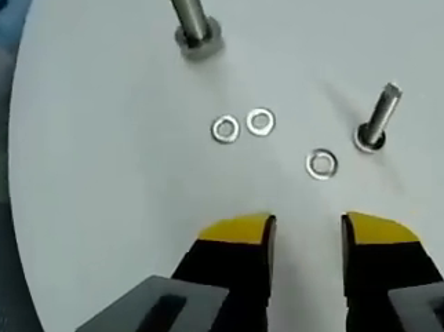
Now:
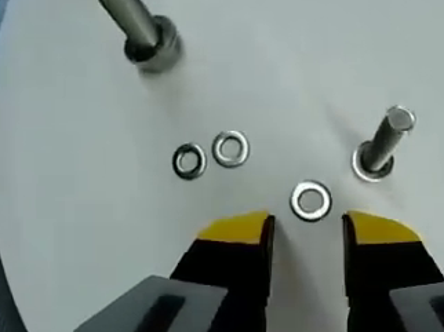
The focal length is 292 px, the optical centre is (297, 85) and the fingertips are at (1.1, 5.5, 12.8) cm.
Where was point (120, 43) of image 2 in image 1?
[171, 31]
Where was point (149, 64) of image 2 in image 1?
[195, 51]
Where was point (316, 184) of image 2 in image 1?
[325, 152]
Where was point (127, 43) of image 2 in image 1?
[180, 32]
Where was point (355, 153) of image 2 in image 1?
[356, 132]
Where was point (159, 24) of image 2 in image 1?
[208, 21]
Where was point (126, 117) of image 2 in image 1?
[169, 92]
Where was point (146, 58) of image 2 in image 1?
[195, 46]
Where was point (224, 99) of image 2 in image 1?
[257, 85]
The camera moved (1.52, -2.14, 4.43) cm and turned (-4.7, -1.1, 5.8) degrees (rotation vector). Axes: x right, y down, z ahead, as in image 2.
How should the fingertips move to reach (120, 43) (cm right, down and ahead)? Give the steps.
Same point in image 1: (171, 31)
Lens distortion: too large to triangulate
Depth: about 18.5 cm
Right of the camera: about -13.0 cm
Down from the camera: about -3.1 cm
From the fingertips = (right, down, depth) - fingertips = (-13.0, -3.1, 18.5) - (1.1, 5.5, 12.8) = (-14.1, -8.6, 5.7) cm
Would closing now pinch that exact spot? no
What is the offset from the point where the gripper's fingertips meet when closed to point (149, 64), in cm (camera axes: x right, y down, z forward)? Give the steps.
Same point in image 1: (195, 51)
Lens distortion: too large to triangulate
Depth: about 15.7 cm
Right of the camera: about -8.8 cm
Down from the camera: about -1.3 cm
From the fingertips = (right, down, depth) - fingertips = (-8.8, -1.3, 15.7) - (1.1, 5.5, 12.8) = (-9.9, -6.8, 2.9) cm
Would closing now pinch that exact spot? no
